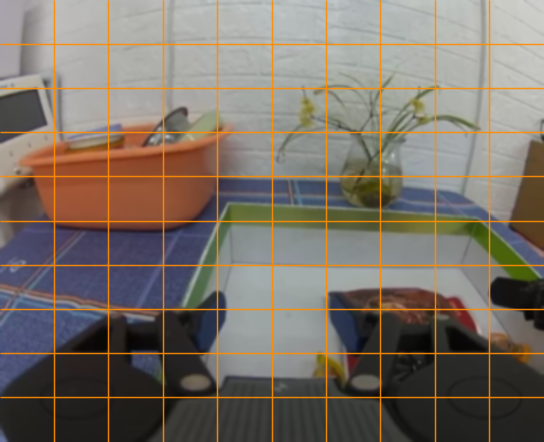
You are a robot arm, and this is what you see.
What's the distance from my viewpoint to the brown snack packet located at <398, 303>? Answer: Roughly 21.9 cm
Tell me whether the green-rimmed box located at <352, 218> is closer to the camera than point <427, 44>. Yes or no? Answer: Yes
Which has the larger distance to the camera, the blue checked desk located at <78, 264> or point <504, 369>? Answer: The blue checked desk located at <78, 264>
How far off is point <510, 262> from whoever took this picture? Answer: Roughly 20.4 cm
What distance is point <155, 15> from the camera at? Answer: Roughly 43.0 cm
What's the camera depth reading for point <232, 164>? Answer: Roughly 56.5 cm
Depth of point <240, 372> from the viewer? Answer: Roughly 18.1 cm
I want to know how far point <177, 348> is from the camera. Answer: Roughly 7.4 cm
